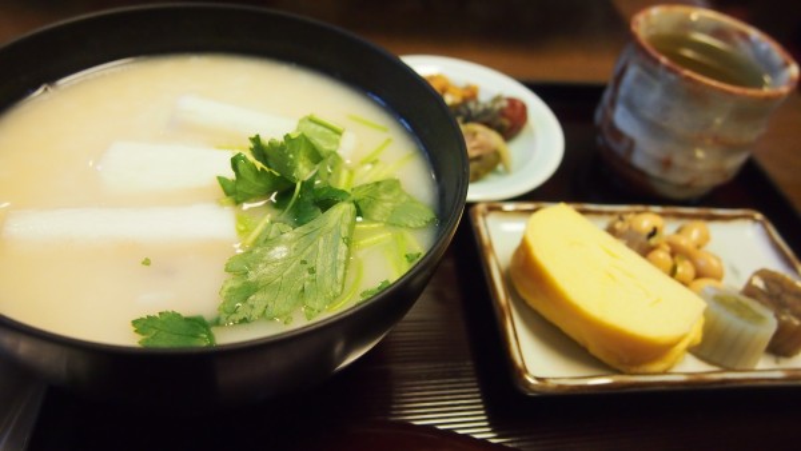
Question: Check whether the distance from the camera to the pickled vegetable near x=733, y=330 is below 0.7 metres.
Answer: yes

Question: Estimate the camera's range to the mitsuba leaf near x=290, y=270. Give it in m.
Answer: approximately 0.247 metres

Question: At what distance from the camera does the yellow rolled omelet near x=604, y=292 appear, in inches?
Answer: approximately 11.9 inches

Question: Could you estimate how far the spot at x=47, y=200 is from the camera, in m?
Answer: approximately 0.268 metres

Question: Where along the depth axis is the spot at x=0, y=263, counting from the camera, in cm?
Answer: approximately 25.0 centimetres

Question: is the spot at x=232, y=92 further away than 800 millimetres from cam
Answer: no

